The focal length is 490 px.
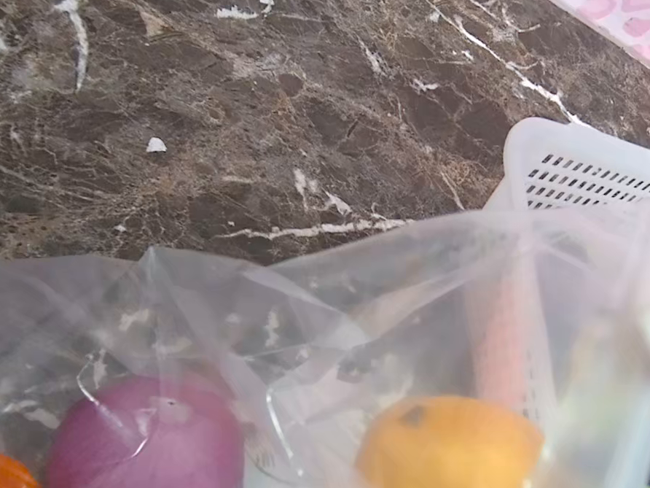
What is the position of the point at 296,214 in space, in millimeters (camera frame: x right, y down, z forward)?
(-15, -16, 335)

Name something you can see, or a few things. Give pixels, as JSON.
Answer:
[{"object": "yellow-orange potato", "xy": [449, 481]}, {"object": "purple onion", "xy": [146, 463]}]

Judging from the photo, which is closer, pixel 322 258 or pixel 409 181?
pixel 322 258

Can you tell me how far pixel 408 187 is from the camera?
1.244 feet

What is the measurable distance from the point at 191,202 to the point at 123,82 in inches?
2.83

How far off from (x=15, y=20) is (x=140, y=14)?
62 mm

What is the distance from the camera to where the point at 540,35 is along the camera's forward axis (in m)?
0.520

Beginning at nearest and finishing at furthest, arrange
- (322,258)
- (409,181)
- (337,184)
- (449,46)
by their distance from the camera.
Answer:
1. (322,258)
2. (337,184)
3. (409,181)
4. (449,46)

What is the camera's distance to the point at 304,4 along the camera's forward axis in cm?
39.7

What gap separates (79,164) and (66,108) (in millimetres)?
30

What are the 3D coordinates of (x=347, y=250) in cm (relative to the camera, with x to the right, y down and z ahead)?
(1.7, 0.6, 33.4)

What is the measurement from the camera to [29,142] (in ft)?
0.955

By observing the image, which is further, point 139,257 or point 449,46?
point 449,46

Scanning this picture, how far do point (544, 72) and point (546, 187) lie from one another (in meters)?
0.216

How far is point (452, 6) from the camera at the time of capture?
1.546 ft

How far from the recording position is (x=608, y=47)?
0.576m

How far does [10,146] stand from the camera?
28.7cm

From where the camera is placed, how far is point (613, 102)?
54.6 centimetres
